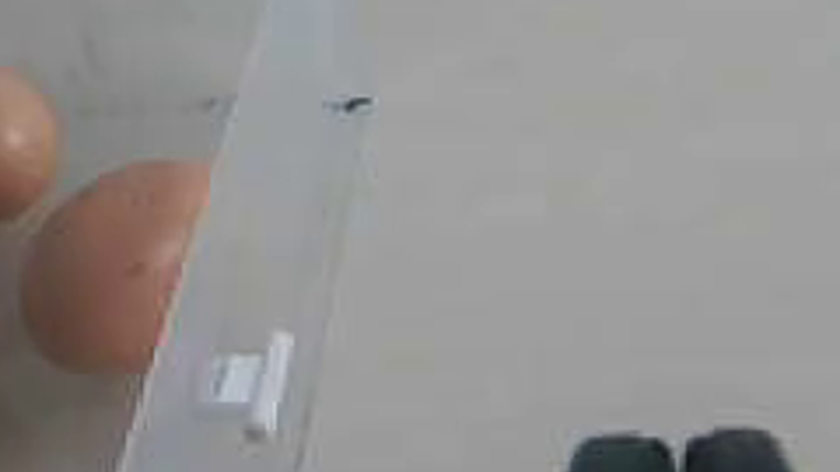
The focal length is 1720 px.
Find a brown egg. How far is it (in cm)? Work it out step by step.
Pixel: (110, 253)
Edge pixels: (69, 369), (136, 166)
Size in pixels = sqrt((136 - 69)^2 + (369 - 166)^2) = 214 px
True size: about 4.7 cm
Depth = focal length * true size / size in pixels = 1720 * 4.7 / 214 = 37.8 cm
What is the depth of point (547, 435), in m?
0.385
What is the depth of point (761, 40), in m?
0.534
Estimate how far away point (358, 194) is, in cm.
46.8
